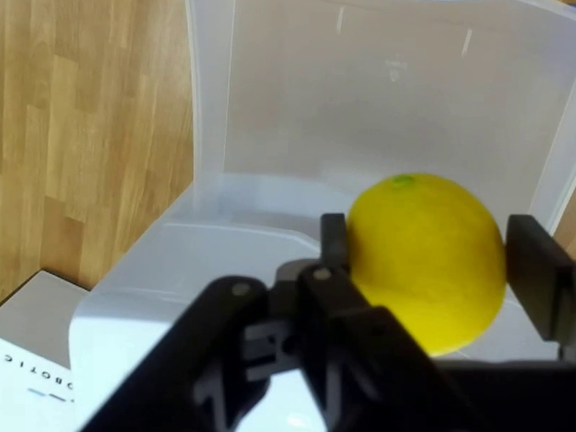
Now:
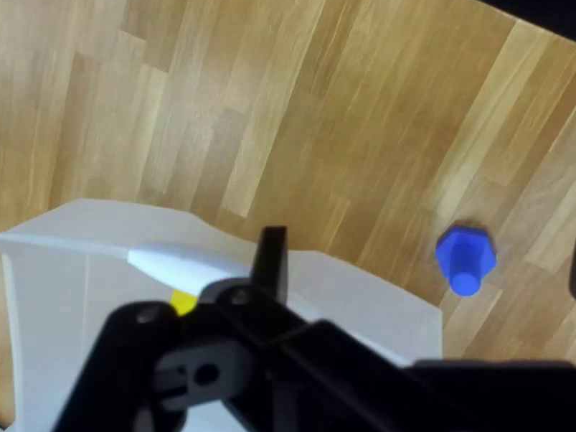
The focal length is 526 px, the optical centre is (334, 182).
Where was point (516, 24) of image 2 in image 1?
out of view
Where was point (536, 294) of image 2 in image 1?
out of view
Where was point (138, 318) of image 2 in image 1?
on the gripper
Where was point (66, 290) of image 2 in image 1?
[220, 58]
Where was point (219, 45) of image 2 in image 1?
out of view
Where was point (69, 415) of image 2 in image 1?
on the gripper
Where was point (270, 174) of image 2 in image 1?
out of view
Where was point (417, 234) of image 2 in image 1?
hidden
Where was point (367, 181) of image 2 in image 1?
out of view
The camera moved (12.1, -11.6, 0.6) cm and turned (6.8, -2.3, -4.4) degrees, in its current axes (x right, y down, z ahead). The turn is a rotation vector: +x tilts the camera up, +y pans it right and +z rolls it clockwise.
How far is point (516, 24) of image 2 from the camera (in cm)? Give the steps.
In image 1: out of view, so can't triangulate
Estimated depth ~ 37.9 cm
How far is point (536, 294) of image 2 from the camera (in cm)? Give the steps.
In image 1: out of view, so can't triangulate
Estimated depth ~ 44.1 cm
